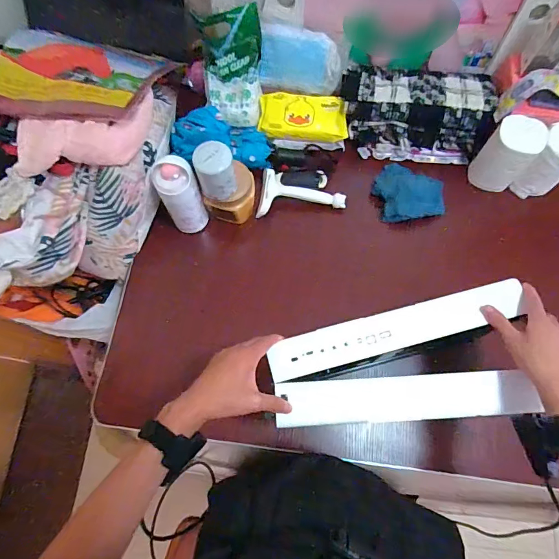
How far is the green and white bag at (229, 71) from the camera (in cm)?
80.4
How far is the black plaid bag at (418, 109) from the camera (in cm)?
81.8
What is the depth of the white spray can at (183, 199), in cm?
72.2
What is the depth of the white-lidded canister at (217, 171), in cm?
67.3
